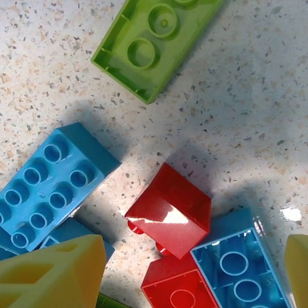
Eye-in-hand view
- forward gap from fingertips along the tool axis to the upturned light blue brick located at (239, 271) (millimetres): 16
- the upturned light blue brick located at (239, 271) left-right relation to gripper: right
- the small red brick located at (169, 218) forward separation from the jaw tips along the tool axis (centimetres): 1.5
